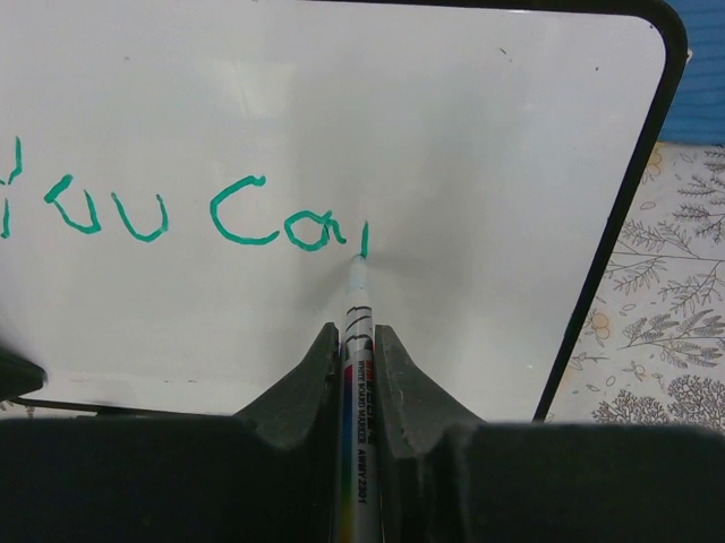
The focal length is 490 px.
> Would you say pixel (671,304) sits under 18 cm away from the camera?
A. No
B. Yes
A. No
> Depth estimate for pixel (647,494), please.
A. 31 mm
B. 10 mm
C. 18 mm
A. 31 mm
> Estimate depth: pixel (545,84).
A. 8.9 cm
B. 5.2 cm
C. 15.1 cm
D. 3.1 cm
C. 15.1 cm
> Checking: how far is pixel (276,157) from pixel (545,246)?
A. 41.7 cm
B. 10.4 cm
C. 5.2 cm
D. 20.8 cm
B. 10.4 cm
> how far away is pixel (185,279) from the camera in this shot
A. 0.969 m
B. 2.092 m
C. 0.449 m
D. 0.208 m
D. 0.208 m
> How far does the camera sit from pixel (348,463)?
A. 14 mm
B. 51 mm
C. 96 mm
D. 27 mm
C. 96 mm
